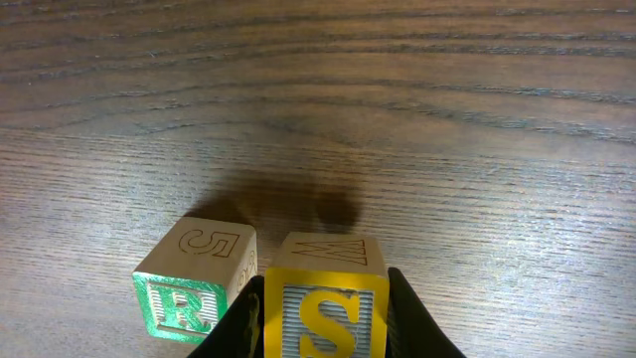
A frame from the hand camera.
**Question:** Tell me if the point at (397, 98) is nearer to the camera than 20 centimeters.
**Answer:** yes

**Question:** Tell me if the point at (536, 329) is nearer to the camera than 20 centimeters.
**Answer:** yes

**Question:** Tell me if the point at (509, 46) is nearer to the camera than 4.7 centimeters.
**Answer:** no

**Question:** Tell me if the point at (358, 317) is nearer to the camera than 4 centimeters.
**Answer:** no

**Question:** Tell me if the point at (82, 165) is nearer to the camera than 30 centimeters.
**Answer:** yes

